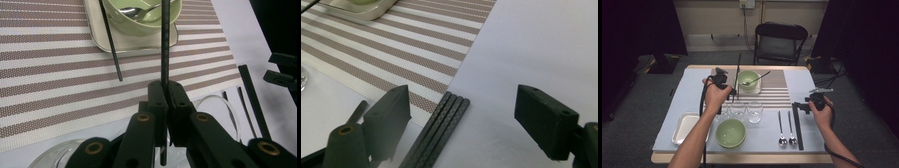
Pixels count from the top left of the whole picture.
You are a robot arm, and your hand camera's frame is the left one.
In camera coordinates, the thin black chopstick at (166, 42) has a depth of 9.5 centimetres.
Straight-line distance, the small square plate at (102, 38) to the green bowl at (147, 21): 8.6 centimetres.
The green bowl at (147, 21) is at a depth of 26.5 centimetres.
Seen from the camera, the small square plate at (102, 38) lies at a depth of 23.6 centimetres.
